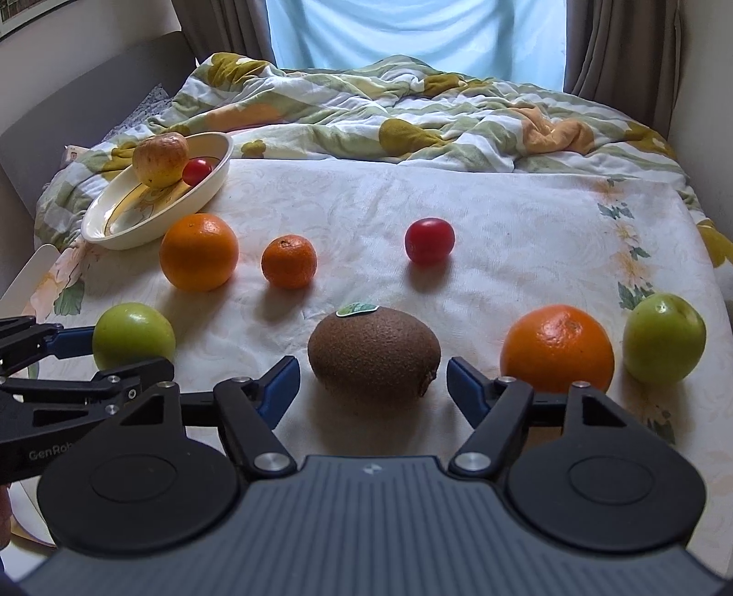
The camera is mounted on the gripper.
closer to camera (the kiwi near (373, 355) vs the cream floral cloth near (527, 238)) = the kiwi
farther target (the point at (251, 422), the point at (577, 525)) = the point at (251, 422)
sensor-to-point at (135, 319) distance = 16 centimeters
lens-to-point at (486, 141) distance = 58 centimeters
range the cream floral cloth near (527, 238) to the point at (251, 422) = 21 centimeters
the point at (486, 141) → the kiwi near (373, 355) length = 58 centimeters
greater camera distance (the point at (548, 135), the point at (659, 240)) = the point at (548, 135)
